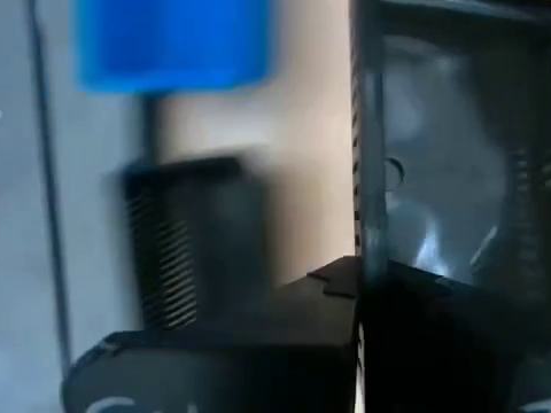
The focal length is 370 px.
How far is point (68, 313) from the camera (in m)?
0.398
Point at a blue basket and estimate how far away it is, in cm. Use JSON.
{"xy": [160, 45], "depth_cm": 29.0}
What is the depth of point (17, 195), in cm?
42.1
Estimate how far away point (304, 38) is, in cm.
27.2
